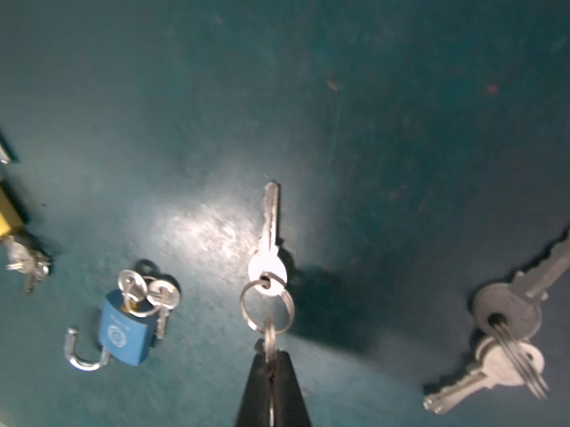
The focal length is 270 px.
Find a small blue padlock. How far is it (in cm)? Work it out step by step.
Pixel: (130, 306)
Opposite edges: (103, 307), (149, 349)
Apparent size = √((149 − 103)² + (349 − 307)²) = 62 px
True size ≈ 2.7 cm
Depth = focal length × true size / apparent size = 270 × 2.7 / 62 = 11.8 cm
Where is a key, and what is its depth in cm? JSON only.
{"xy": [265, 262], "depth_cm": 10.2}
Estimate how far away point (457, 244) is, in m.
0.09
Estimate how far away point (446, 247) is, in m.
0.09
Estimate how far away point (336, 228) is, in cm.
9.5
